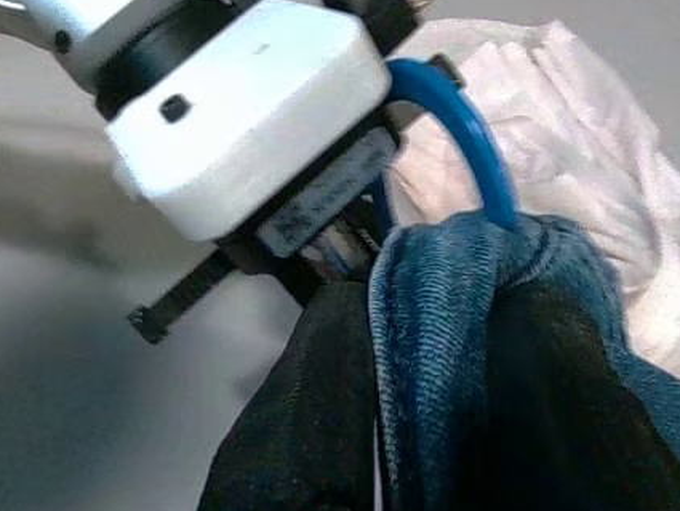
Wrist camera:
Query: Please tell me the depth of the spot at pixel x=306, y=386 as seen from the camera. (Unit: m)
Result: 0.067 m
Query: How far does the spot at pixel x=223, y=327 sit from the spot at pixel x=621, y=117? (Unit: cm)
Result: 27.6 cm
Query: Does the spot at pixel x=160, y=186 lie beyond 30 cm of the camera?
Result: Nope
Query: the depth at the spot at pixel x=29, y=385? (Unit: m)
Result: 0.248 m
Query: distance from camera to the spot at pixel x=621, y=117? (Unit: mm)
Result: 388 mm
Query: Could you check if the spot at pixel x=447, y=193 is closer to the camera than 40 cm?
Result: Yep
